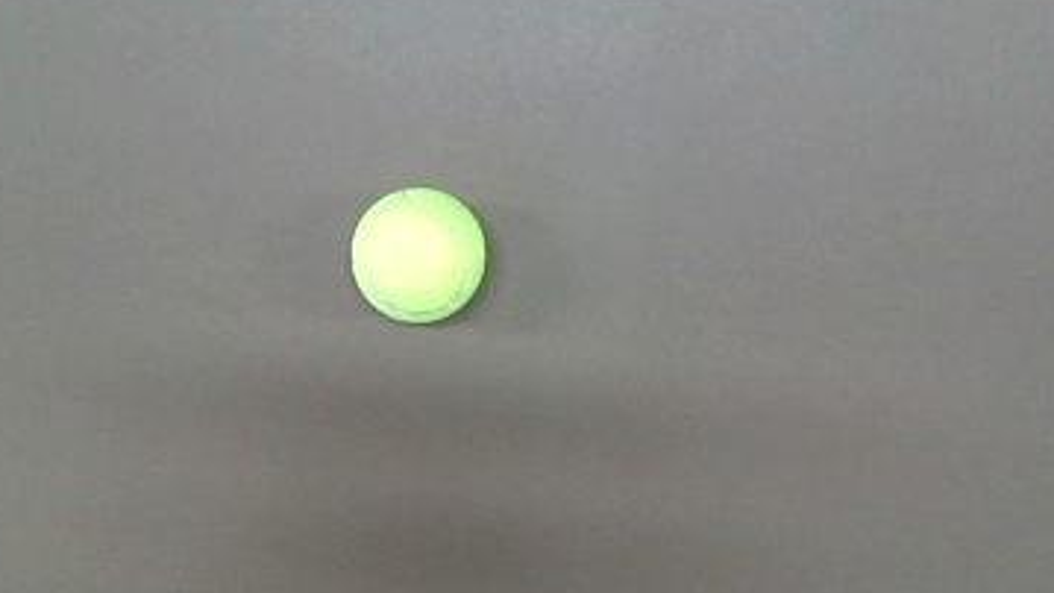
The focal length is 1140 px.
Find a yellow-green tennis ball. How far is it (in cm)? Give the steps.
Pixel: (418, 250)
Opposite edges: (353, 255), (485, 255)
Size in pixels = 485 - 353 = 132 px
Actual size ~ 6.4 cm
Depth = focal length * actual size / size in pixels = 1140 * 6.4 / 132 = 55.3 cm
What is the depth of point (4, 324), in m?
0.604
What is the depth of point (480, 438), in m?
0.608
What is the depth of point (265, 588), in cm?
62.3
